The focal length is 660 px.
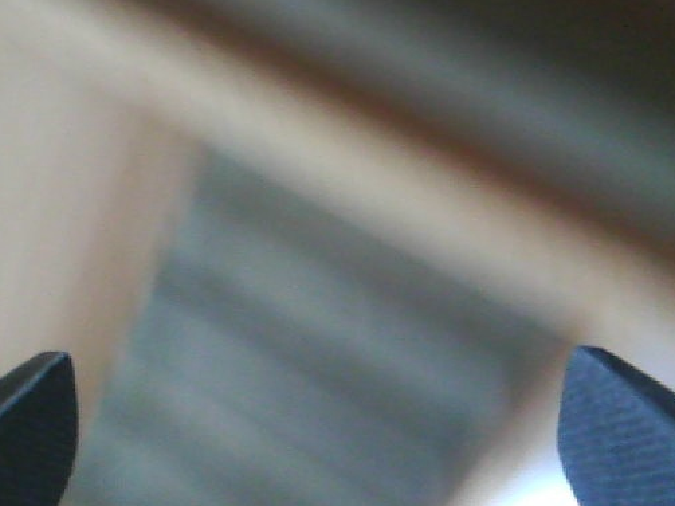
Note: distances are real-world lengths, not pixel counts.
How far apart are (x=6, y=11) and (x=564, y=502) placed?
0.351m

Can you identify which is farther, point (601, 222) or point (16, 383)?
point (601, 222)

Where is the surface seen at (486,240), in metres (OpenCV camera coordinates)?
(0.062, -0.005, 0.280)

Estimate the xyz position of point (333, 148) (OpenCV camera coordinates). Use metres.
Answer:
(-0.002, -0.046, 0.288)

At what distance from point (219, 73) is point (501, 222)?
0.443 ft

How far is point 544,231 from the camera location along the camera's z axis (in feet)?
0.893

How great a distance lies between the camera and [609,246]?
0.886 feet

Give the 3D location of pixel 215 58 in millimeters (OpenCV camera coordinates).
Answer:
(-53, -85, 287)

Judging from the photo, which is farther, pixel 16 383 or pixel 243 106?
pixel 243 106

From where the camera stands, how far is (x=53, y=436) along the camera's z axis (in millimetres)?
110

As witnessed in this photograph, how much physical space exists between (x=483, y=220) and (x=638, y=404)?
0.600ft

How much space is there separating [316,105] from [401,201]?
0.057m

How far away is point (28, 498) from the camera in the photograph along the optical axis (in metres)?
0.103

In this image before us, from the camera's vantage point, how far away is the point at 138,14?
0.955 ft

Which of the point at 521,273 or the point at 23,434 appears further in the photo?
the point at 521,273

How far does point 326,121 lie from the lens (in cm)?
28.8

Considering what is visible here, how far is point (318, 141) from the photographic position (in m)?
0.289

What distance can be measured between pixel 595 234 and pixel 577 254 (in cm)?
1.1

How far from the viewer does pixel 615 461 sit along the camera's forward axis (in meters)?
0.105

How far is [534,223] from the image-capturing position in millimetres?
274

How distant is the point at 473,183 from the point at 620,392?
7.30 inches
